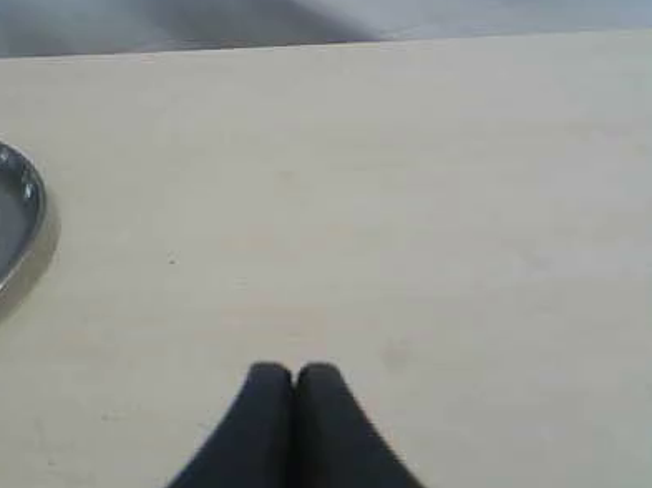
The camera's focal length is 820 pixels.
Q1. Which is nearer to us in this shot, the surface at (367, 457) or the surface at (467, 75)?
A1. the surface at (367, 457)

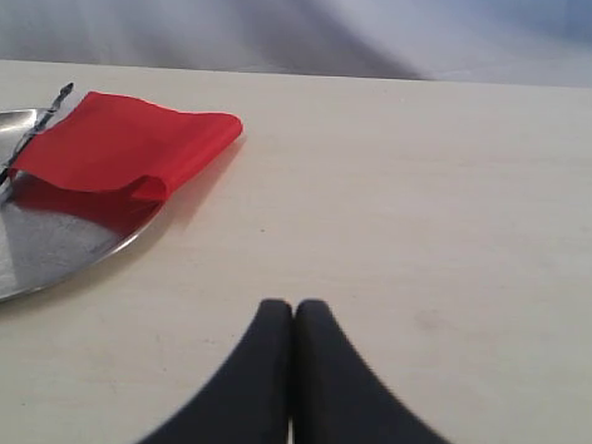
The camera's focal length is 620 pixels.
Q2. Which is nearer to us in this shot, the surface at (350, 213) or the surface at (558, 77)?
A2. the surface at (350, 213)

